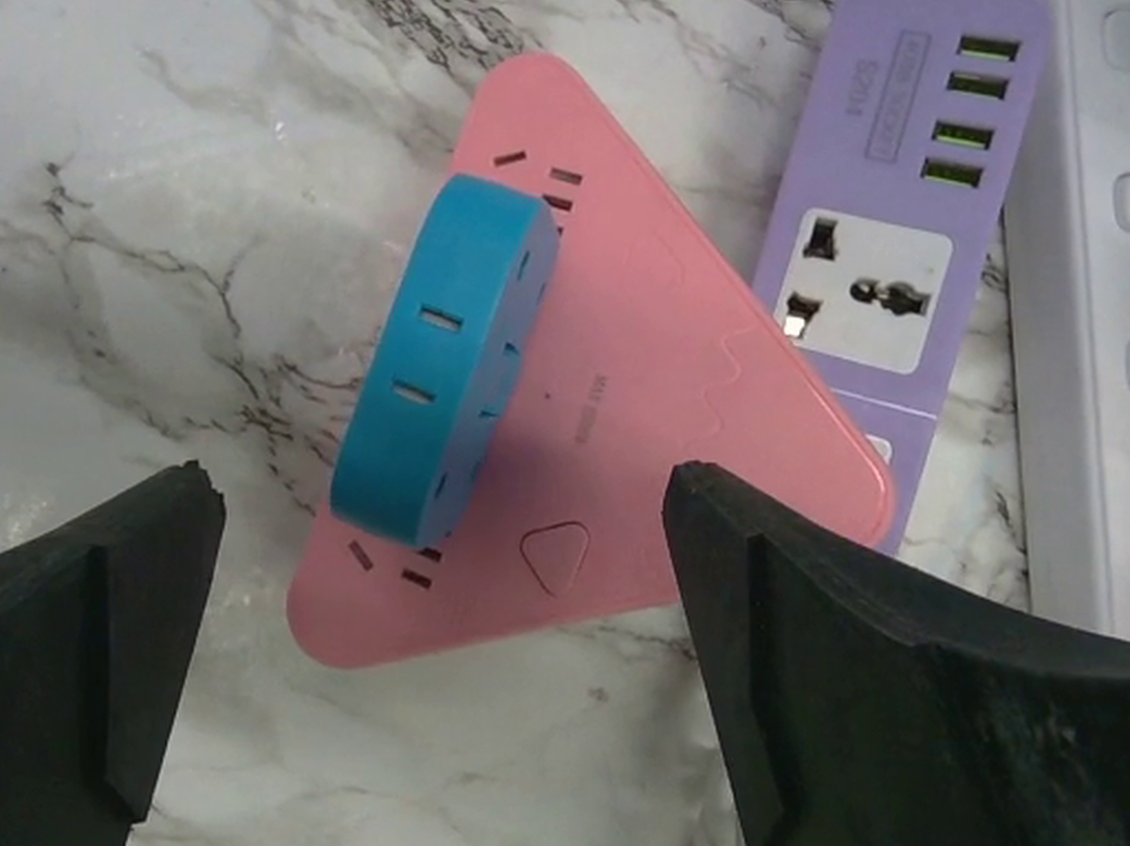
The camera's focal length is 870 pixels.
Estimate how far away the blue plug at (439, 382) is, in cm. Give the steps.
True span ≈ 6.1 cm
Opposite edges: (385, 539), (508, 187)
Apparent span = √((508 − 385)² + (539 − 187)²) = 373 px
Depth = focal length × true span / apparent span = 870 × 6.1 / 373 = 14.2 cm
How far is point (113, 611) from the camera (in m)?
0.111
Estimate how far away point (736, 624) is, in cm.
11.4
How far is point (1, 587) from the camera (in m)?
0.093
